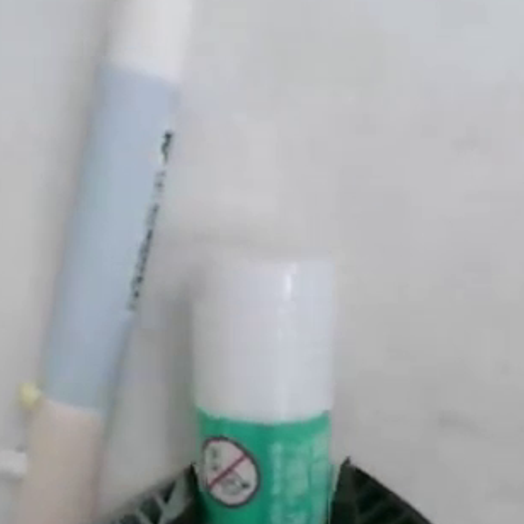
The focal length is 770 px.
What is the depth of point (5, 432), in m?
0.141
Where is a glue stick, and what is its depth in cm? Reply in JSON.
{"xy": [264, 308], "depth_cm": 10.8}
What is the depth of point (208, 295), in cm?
11.2
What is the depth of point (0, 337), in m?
0.137
